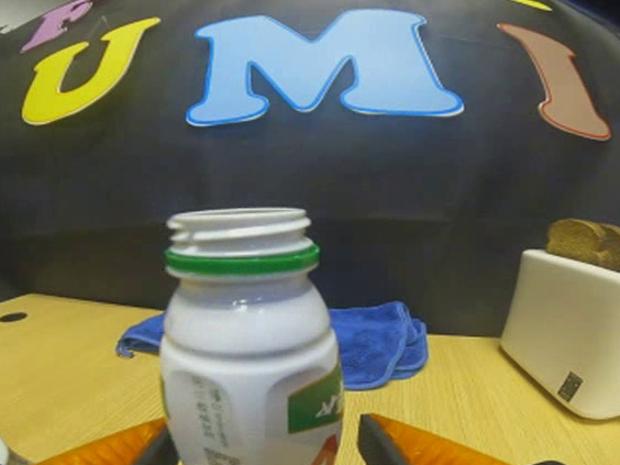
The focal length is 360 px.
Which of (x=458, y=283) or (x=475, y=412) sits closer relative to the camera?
(x=475, y=412)

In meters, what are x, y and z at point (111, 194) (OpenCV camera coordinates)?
(-0.308, -0.087, 0.520)

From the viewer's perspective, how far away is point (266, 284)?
9.6cm

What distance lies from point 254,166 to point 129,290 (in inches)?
11.84

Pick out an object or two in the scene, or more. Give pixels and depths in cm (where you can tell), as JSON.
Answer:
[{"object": "pale wooden tabletop", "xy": [44, 376], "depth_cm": 25.9}, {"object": "white toaster", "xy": [595, 332]}, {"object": "folded blue towel", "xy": [376, 343]}]

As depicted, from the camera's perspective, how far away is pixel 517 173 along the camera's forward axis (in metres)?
0.408

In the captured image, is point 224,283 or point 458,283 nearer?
point 224,283

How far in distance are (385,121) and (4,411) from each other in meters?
0.537

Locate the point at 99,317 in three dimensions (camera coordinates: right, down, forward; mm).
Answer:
(-305, 126, 449)

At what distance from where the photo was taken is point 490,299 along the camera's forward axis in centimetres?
41.9

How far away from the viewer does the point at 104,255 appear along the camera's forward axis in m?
0.531

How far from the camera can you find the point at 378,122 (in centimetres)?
43.7

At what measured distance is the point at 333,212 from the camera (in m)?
0.457

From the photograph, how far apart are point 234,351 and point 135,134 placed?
52.8cm

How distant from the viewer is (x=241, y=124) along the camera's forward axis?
1.545 feet

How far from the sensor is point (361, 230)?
45.1 centimetres

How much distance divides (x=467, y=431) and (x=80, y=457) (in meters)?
0.242
